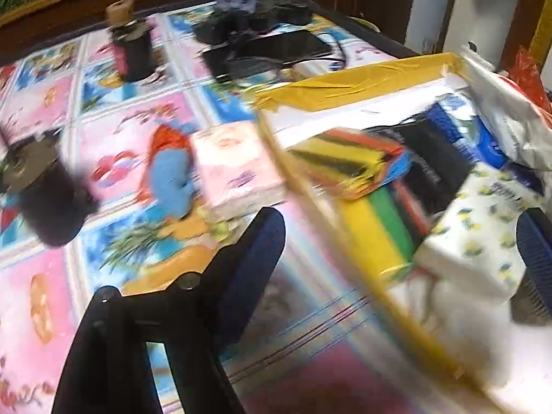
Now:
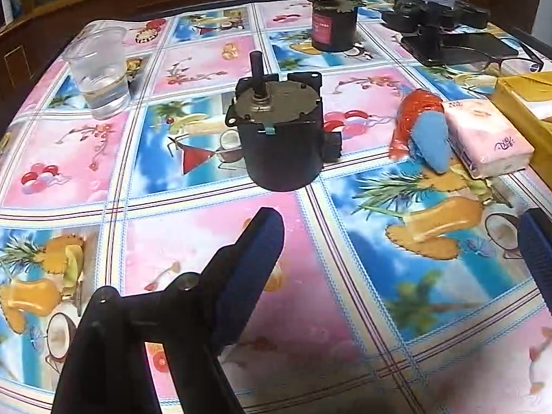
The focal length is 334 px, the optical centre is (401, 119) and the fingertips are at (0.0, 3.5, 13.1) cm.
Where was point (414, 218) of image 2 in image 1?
[148, 272]
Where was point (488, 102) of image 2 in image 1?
[247, 124]
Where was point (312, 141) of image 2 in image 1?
[63, 198]
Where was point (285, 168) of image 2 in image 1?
[54, 225]
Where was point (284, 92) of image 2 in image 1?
[35, 154]
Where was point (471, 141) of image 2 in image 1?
[207, 179]
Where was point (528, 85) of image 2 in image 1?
[305, 94]
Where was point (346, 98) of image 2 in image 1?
[122, 138]
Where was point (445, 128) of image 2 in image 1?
[186, 166]
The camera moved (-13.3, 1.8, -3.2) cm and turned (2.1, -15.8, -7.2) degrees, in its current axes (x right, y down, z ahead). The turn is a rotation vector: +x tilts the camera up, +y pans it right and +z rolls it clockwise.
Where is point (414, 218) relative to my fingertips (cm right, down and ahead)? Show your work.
In image 1: (148, 272)
Lens distortion: too large to triangulate
Depth ~ 21.5 cm
Right of the camera ~ 0.9 cm
Down from the camera ~ 6.6 cm
Offset = (right, down, depth) - fingertips = (0.9, 6.6, 21.5) - (0.0, 3.5, 13.1) = (0.9, 3.1, 8.4) cm
Between the fingers? no
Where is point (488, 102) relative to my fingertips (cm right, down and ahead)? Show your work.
In image 1: (247, 124)
Lens distortion: too large to triangulate
Depth ~ 30.4 cm
Right of the camera ~ 8.1 cm
Down from the camera ~ -1.6 cm
Offset = (right, down, depth) - fingertips = (8.1, -1.6, 30.4) - (0.0, 3.5, 13.1) = (8.1, -5.1, 17.3) cm
Between the fingers? no
